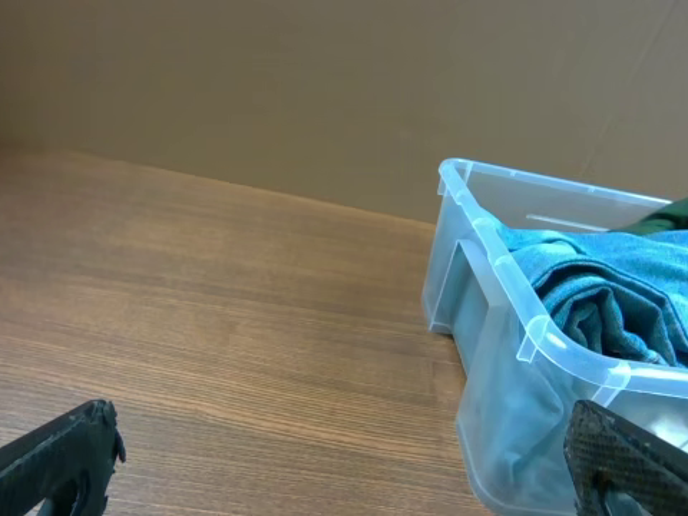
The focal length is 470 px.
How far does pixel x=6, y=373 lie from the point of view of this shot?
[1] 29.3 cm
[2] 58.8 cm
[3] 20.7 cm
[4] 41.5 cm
1
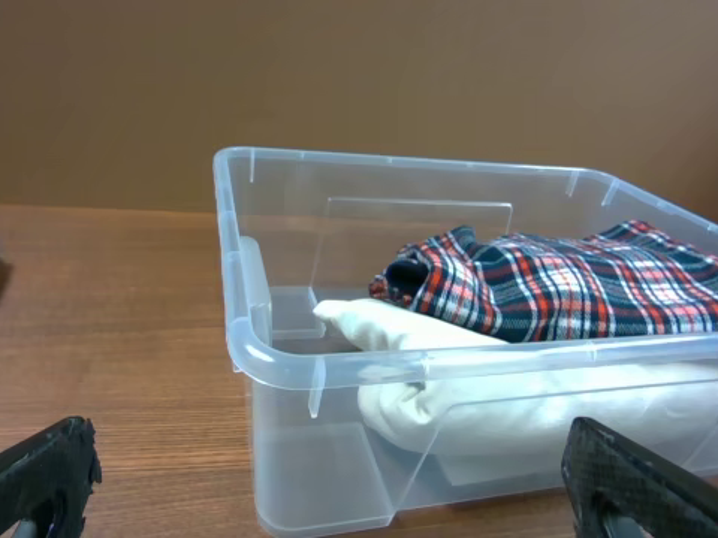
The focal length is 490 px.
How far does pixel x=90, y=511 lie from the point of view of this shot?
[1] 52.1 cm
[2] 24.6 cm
2
